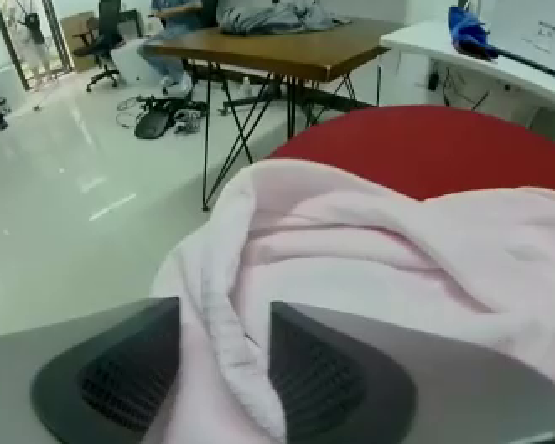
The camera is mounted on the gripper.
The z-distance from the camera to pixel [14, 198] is 110 cm.
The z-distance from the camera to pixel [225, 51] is 46 cm.
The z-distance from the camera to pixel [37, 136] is 158 cm.
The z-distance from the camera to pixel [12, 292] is 77 cm.
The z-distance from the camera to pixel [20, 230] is 98 cm.
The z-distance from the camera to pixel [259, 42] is 50 cm.
